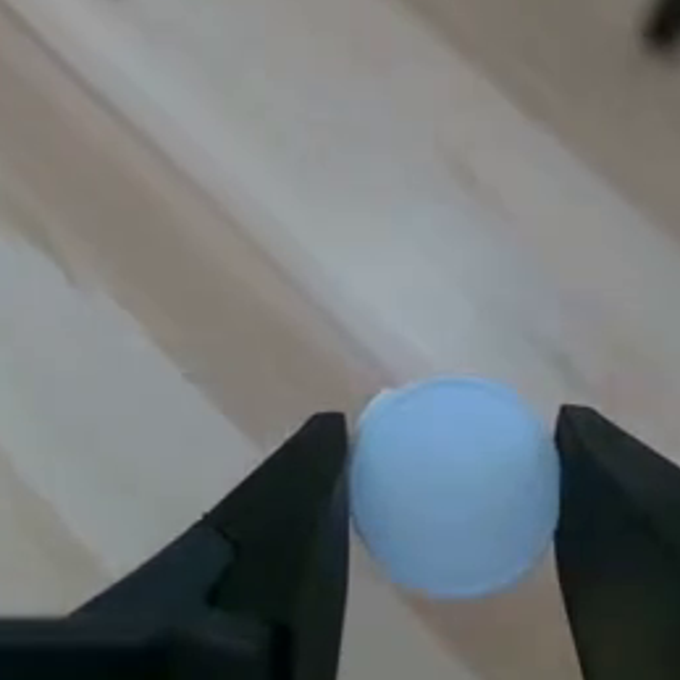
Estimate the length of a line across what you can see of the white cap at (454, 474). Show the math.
Real size ≈ 2.5 cm
Edges: (454, 379), (454, 597)
Size in pixels = 597 − 379 = 218 px
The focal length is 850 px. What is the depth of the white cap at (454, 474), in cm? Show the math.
Depth = focal length × real size ÷ size in pixels = 850 × 2.5 ÷ 218 = 9.7 cm
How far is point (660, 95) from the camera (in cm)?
22.5
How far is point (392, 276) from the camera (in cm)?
21.2
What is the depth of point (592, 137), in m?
0.221
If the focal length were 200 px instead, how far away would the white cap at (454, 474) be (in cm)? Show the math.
Depth = focal length × real size ÷ size in pixels = 200 × 2.5 ÷ 218 = 2.3 cm
